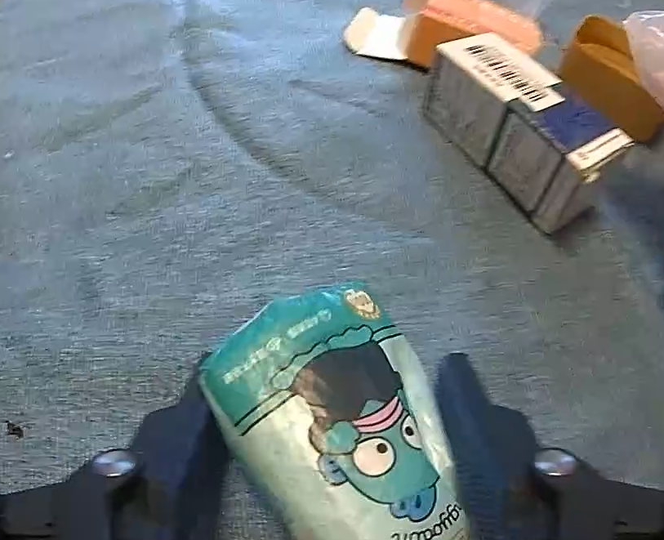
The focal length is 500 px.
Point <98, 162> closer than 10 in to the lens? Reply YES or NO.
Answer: YES.
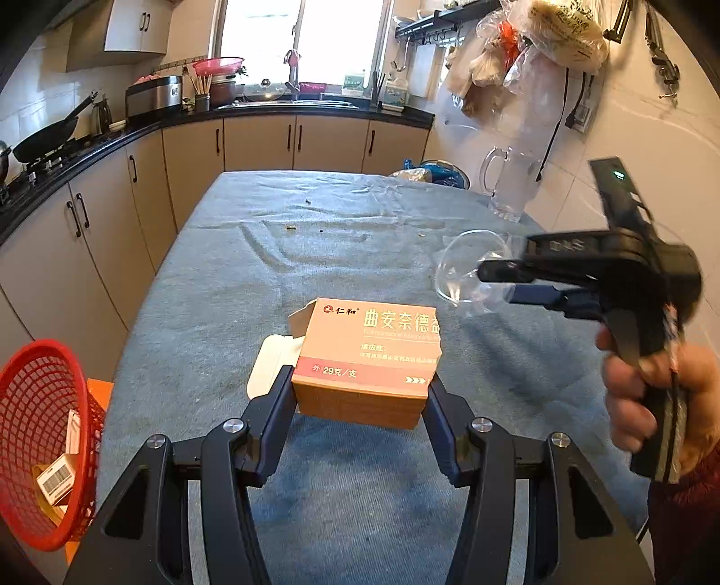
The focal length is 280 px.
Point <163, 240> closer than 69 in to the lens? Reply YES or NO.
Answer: YES.
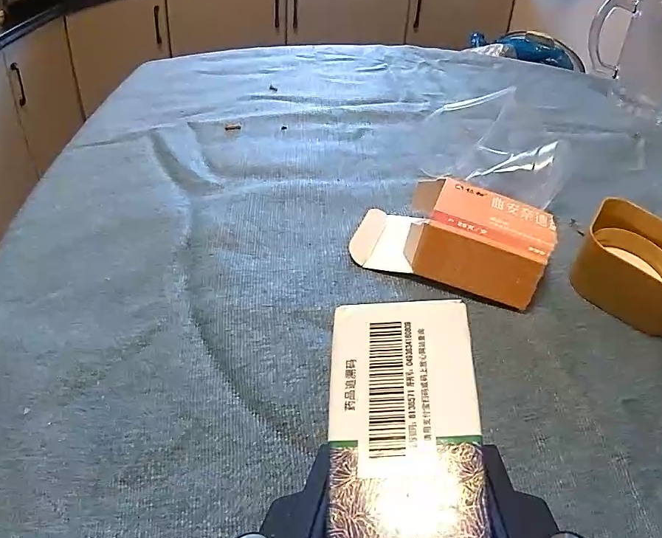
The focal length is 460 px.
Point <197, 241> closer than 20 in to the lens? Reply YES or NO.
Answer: YES.
